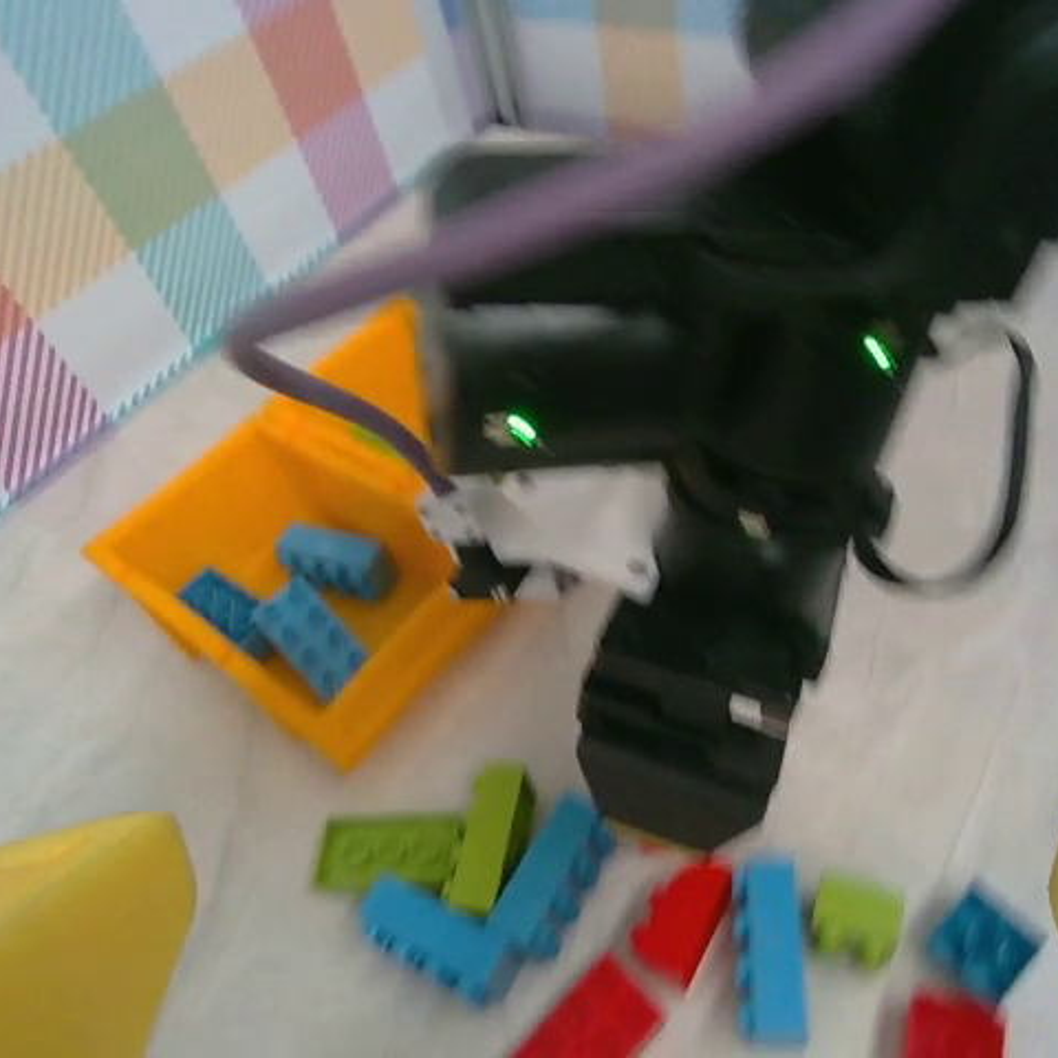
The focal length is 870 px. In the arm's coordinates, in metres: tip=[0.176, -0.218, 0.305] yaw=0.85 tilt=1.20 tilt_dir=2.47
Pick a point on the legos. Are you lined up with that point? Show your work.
Legos: pixel (505, 882)
Going straight down, the gripper lands: below the picture
Offset right in the picture ≈ -0.079 m
Offset up in the picture ≈ 0.098 m
Picture right, in the arm's axes = (cos(yaw), sin(yaw)) = (cos(0.85), sin(0.85)) = (0.660, 0.751)
Picture up, in the arm's axes = (-sin(yaw), cos(yaw)) = (-0.751, 0.660)
Move = offset right × picture right + offset up × picture up = -0.079 × (0.660, 0.751) + 0.098 × (-0.751, 0.660) = (-0.126, 0.005) m
New position = tip + move = (0.176, -0.218) + (-0.126, 0.005) = (0.050, -0.213) m
Distance to move = √((-0.126)² + 0.005²) = 0.126 m
Lined up (within 0.02 m)? 0.126 ≥ 0.02, so no
